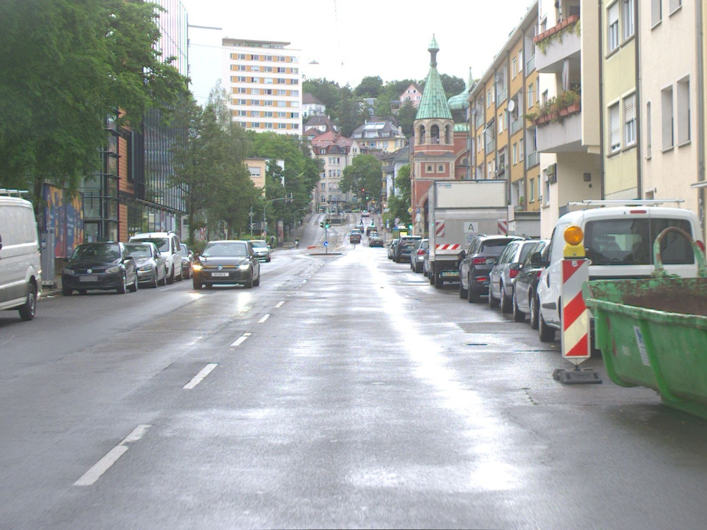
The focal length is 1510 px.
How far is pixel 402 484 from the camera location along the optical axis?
871 centimetres

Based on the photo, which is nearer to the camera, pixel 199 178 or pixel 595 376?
pixel 595 376

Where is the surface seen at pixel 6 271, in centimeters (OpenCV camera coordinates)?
(-589, 11, 2576)

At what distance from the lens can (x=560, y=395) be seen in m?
14.0

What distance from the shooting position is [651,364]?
12857mm

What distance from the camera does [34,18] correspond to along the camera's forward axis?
1897 inches

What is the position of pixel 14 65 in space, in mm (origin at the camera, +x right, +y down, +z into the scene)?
(-9194, -5399, 41184)

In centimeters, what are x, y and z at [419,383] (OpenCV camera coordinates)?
(66, 117, 1511)

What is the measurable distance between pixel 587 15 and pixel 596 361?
152 ft

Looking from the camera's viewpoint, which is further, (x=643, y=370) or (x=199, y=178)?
(x=199, y=178)

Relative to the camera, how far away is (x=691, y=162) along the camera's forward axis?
34.3 metres

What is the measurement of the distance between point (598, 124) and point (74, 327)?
28.0 m

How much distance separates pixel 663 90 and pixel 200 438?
28.6 m

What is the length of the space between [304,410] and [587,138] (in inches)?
1533

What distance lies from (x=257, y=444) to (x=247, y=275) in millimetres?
35114

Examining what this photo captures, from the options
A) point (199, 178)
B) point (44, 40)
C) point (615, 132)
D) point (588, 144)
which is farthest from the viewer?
point (199, 178)

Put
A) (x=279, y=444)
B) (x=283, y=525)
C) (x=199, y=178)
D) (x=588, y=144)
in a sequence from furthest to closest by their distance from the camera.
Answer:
1. (x=199, y=178)
2. (x=588, y=144)
3. (x=279, y=444)
4. (x=283, y=525)

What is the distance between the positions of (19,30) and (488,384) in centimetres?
2836

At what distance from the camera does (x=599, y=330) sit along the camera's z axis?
52.0 ft

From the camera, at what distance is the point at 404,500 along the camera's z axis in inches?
325

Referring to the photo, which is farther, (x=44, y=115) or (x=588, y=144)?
(x=588, y=144)

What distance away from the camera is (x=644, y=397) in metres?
13.7

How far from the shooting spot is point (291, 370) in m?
16.6
